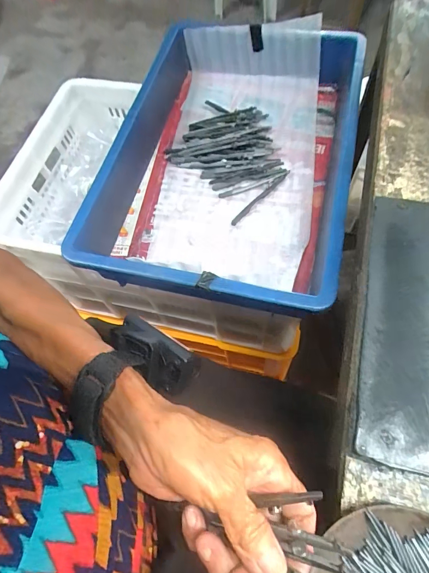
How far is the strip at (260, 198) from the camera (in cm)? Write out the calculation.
Opposite edges: (231, 225), (288, 170)
Actual size ~ 10.5 cm
Size in pixels = sqrt((288 - 231)**2 + (225 - 170)**2) = 79 px
Focal length ~ 350 px
Distance from the camera = focal length * actual size / size in pixels = 350 * 10.5 / 79 = 46.5 cm
